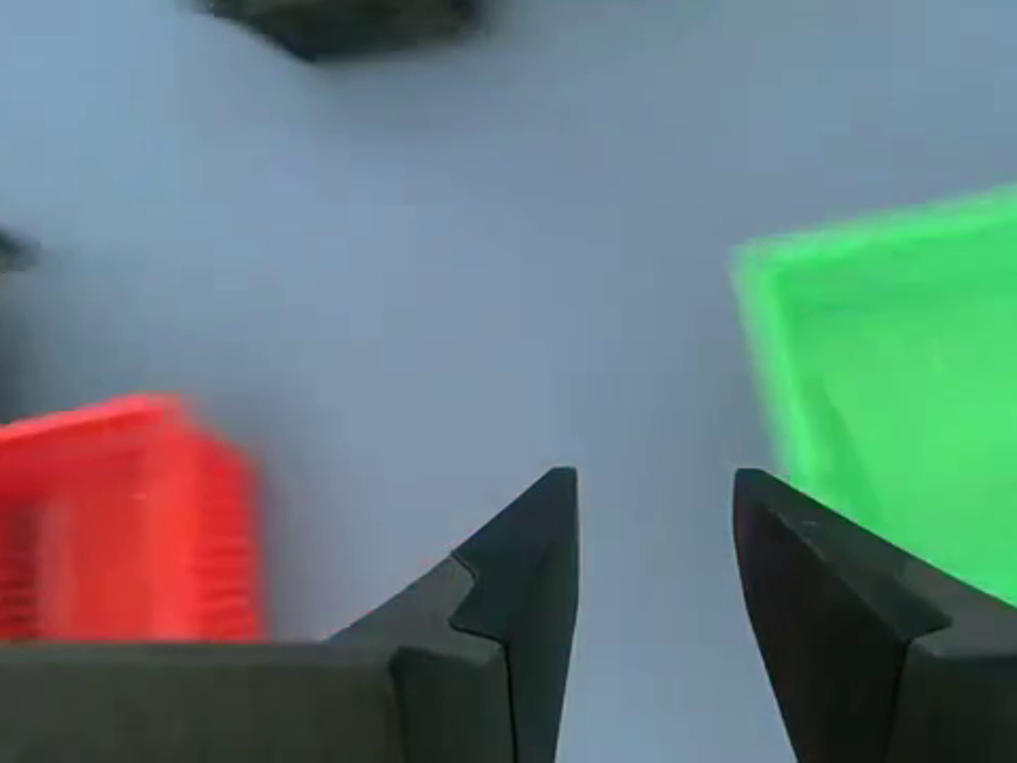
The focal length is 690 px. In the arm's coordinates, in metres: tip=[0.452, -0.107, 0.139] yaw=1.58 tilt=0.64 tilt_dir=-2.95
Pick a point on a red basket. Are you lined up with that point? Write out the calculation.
Red basket: at (85, 539)
Going straight down, the gripper lands at: (679, 551)
Offset right in the image ≈ -0.236 m
Offset up in the image ≈ 0.007 m
Image right, in the arm's axes = (cos(yaw), sin(yaw)) = (cos(1.58), sin(1.58)) = (-0.009, 1.000)
Image up, in the arm's axes = (-sin(yaw), cos(yaw)) = (-1.000, -0.009)
Move = offset right * image right + offset up * image up = -0.236 * (-0.009, 1.000) + 0.007 * (-1.000, -0.009) = (-0.005, -0.236) m
Target = tip + move = (0.452, -0.107) + (-0.005, -0.236) = (0.447, -0.343) m
Distance to move = sqrt((-0.005)^2 + (-0.236)^2) = 0.236 m
Lined up (within 0.02 m)? 0.236 >= 0.02, so no
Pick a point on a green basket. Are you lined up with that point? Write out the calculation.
Green basket: at (1007, 338)
Going straight down, the gripper lands at: (679, 551)
Offset right in the image ≈ 0.119 m
Offset up in the image ≈ 0.071 m
Image right, in the arm's axes = (cos(yaw), sin(yaw)) = (cos(1.58), sin(1.58)) = (-0.009, 1.000)
Image up, in the arm's axes = (-sin(yaw), cos(yaw)) = (-1.000, -0.009)
Move = offset right * image right + offset up * image up = 0.119 * (-0.009, 1.000) + 0.071 * (-1.000, -0.009) = (-0.072, 0.118) m
Target = tip + move = (0.452, -0.107) + (-0.072, 0.118) = (0.380, 0.011) m
Distance to move = sqrt((-0.072)^2 + 0.118^2) = 0.138 m
Lined up (within 0.02 m)? 0.138 >= 0.02, so no
